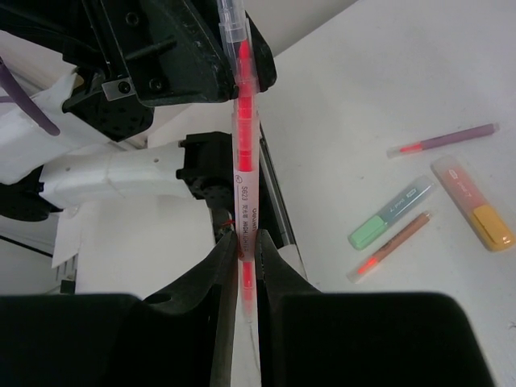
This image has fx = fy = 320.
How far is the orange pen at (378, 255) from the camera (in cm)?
37.0
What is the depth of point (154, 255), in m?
0.585
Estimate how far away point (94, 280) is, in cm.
65.6
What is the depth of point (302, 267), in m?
0.425
